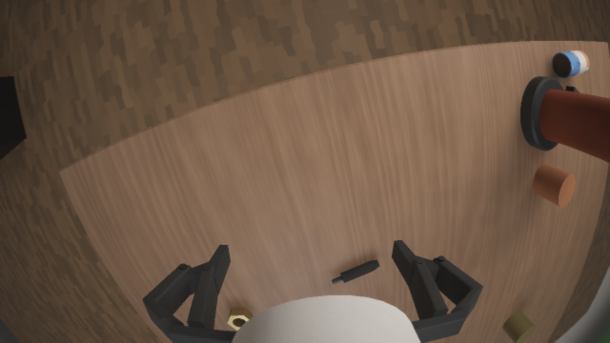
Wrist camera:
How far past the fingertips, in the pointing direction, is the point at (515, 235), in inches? 3.5 in
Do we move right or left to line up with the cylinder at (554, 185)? right
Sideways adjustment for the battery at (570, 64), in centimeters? right by 31.3 cm
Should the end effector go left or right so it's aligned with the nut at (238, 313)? left
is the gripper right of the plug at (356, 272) no
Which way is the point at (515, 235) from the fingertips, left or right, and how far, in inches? right by 11.4 in
